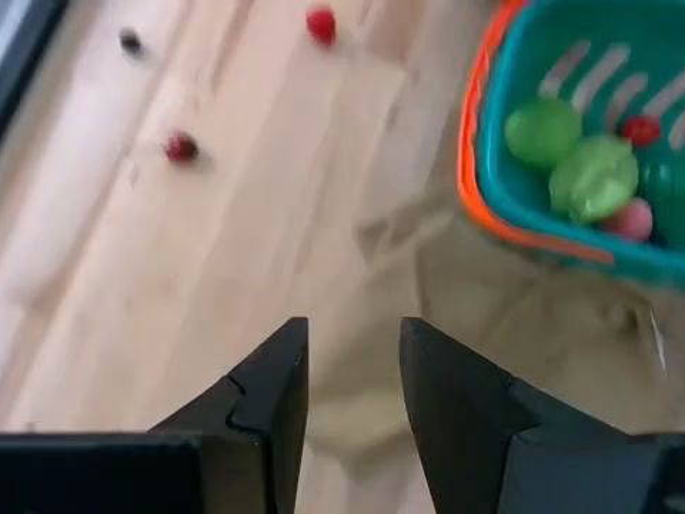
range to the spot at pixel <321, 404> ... 272 mm
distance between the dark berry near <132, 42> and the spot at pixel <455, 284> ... 311 mm
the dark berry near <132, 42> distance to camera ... 357 mm
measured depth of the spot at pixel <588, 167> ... 312 mm
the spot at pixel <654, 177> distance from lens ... 323 mm
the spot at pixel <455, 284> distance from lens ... 315 mm
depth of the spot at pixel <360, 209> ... 349 mm
